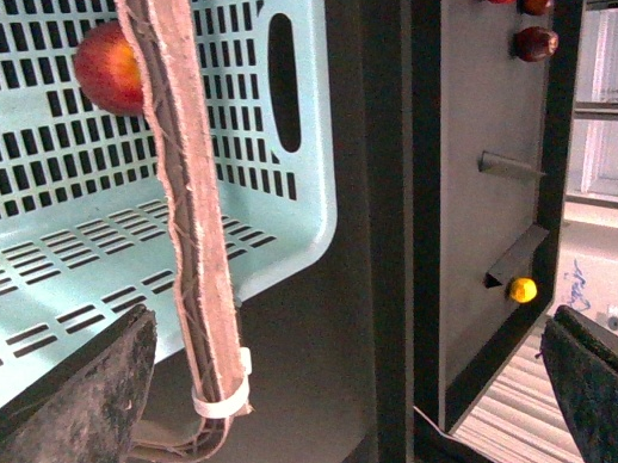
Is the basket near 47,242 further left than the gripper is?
Yes.
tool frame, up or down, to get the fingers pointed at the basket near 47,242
The gripper should go down.
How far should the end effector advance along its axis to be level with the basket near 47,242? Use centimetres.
Around 25.1 centimetres forward.
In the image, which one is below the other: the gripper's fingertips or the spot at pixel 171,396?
The spot at pixel 171,396 appears below the gripper's fingertips in the image.
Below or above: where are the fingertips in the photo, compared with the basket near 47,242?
In the photo, the fingertips are below the basket near 47,242.
